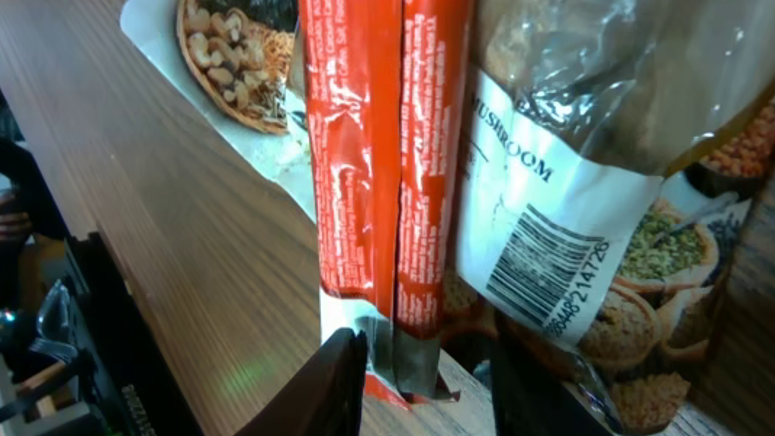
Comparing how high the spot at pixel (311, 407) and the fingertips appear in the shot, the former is lower.
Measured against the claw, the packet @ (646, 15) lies right.
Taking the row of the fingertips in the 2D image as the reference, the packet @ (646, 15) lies above it.
